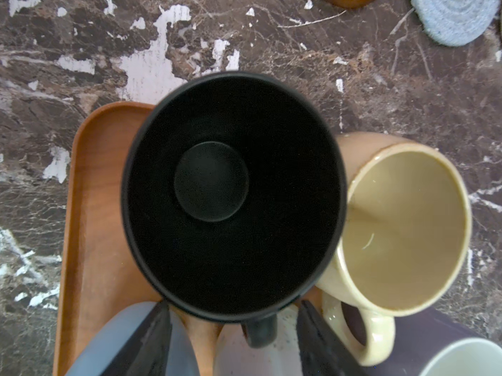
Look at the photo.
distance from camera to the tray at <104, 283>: 17.6 cm
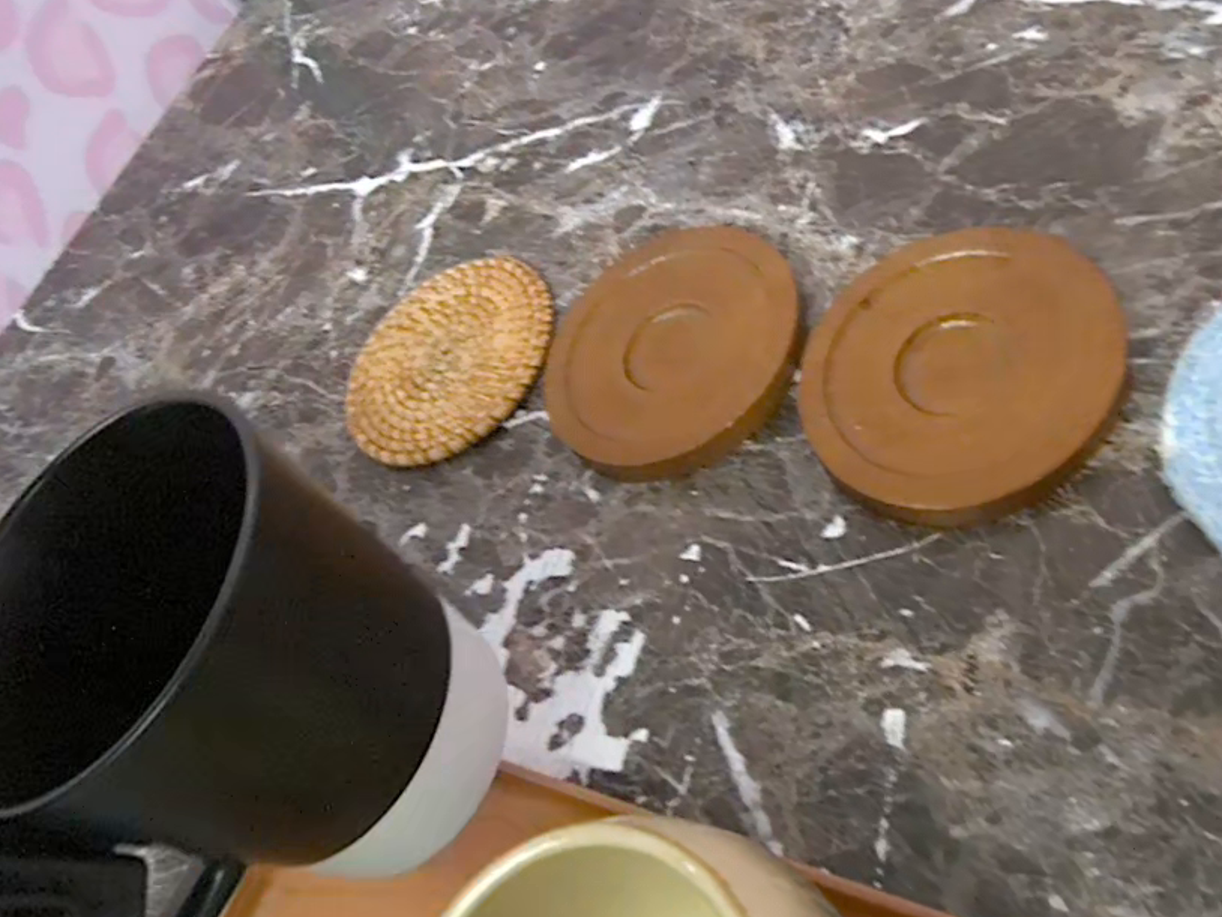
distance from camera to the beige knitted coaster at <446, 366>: 45.0 cm
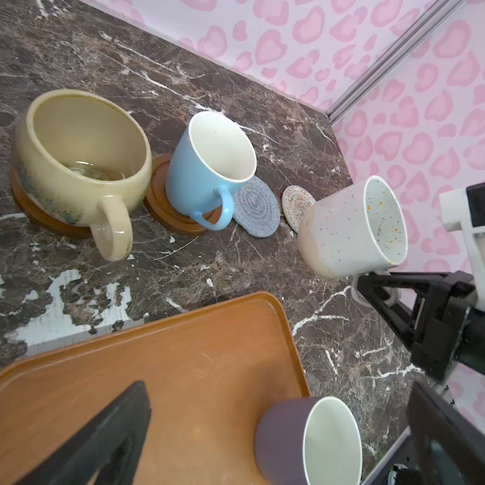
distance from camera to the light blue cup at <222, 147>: 33.4 cm
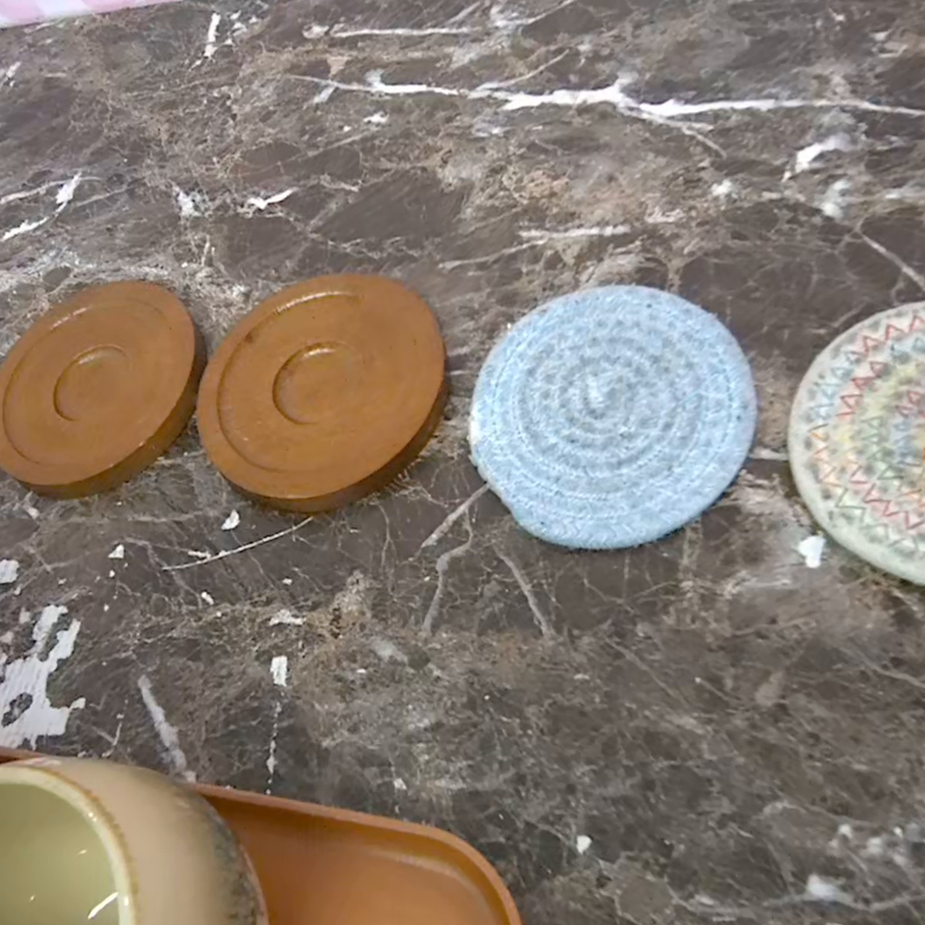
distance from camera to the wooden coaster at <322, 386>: 33.5 cm
